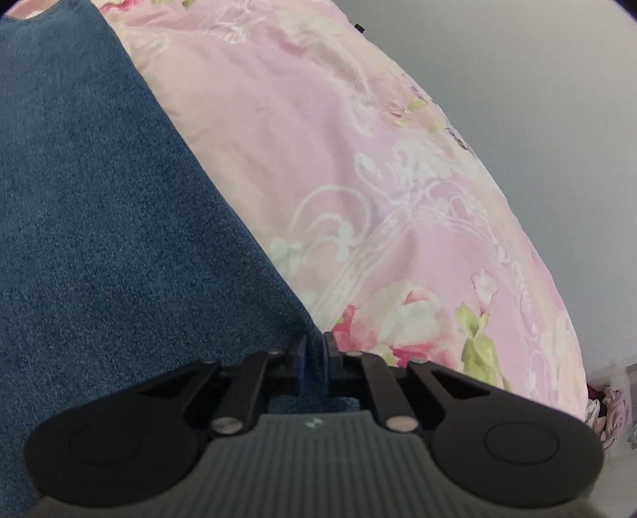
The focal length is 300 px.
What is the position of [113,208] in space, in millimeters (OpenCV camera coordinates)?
(-104, -31, 125)

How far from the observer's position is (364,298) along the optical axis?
0.198 m

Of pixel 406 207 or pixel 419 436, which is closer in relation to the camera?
pixel 419 436

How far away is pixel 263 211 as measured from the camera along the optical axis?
0.195 meters

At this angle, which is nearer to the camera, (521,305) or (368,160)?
(368,160)

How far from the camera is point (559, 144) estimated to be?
0.870 metres

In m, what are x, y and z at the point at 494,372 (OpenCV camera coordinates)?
(0.154, 0.090, 0.213)

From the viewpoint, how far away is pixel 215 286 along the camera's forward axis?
0.450 feet

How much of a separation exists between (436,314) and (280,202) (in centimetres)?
13.9

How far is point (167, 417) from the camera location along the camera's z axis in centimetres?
5.5

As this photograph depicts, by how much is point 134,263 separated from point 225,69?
0.695 ft

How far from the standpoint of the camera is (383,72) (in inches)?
13.39

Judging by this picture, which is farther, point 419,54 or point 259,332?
point 419,54

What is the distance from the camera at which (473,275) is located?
263 millimetres

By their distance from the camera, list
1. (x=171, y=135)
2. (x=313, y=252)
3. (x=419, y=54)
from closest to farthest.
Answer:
(x=171, y=135) < (x=313, y=252) < (x=419, y=54)

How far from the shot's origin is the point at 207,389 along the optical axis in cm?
7.4

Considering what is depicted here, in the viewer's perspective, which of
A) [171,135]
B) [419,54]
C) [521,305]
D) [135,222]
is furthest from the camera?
[419,54]

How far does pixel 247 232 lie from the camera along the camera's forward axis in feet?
0.492

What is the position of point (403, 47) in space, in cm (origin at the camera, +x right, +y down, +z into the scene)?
(42.2, -108.3, 111.5)

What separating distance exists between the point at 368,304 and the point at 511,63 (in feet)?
4.472

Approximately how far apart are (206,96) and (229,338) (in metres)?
0.197

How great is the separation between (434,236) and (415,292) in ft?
0.241

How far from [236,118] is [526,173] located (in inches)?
51.59
